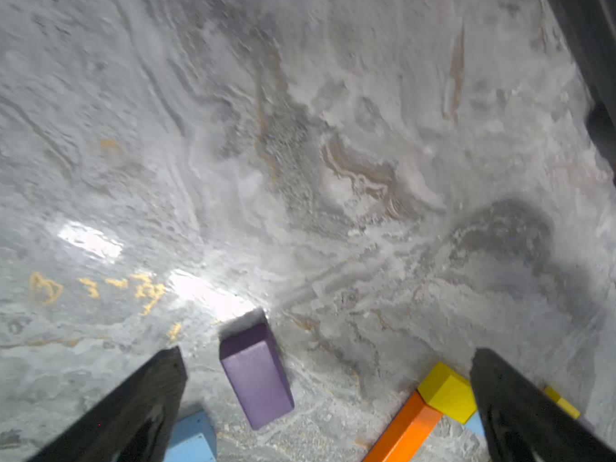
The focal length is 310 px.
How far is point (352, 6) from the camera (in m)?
0.157
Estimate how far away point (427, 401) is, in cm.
24.7
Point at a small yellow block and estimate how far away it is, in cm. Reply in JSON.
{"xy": [444, 388], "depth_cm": 24.9}
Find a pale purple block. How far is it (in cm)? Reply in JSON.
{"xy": [247, 351], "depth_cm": 17.9}
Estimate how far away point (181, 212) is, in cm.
15.9
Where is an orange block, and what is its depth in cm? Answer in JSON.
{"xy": [417, 419], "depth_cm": 25.0}
